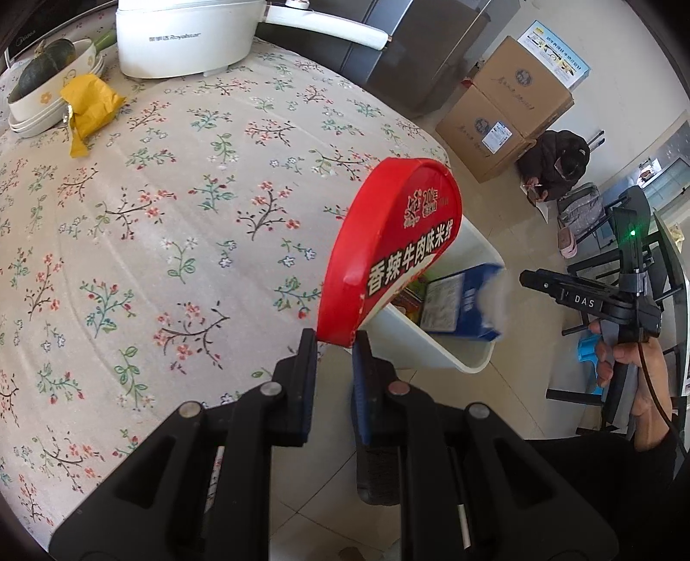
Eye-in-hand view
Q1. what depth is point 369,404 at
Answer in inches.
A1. The depth is 2.8 in.

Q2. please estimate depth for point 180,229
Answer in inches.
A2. Somewhere near 7.0 in.

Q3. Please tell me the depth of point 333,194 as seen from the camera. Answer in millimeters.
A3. About 239 mm from the camera.

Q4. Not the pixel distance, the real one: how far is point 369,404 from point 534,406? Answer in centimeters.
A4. Around 100.5 cm, point to point.

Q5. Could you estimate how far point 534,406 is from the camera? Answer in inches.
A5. 25.4 in.

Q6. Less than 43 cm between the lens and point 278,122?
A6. yep

